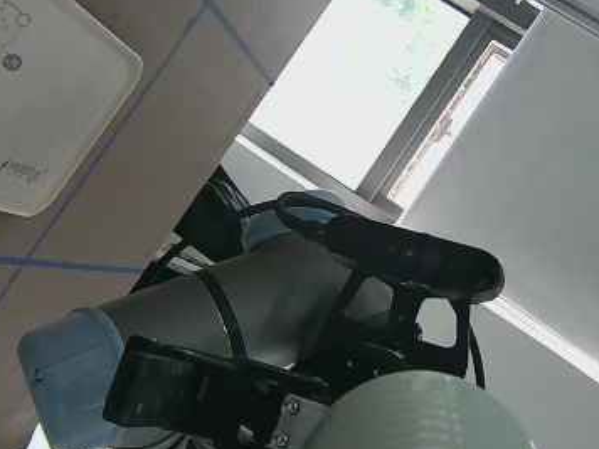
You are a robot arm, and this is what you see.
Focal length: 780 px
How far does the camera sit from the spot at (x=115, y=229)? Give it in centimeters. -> Approximately 116.1 cm.
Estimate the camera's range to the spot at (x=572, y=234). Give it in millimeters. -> 2280 mm, roughly.
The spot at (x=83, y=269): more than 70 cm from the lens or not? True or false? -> true
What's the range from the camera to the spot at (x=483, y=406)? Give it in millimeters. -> It's roughly 182 mm from the lens.
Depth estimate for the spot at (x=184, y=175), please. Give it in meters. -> 1.260 m or so.
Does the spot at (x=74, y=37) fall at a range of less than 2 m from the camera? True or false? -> true
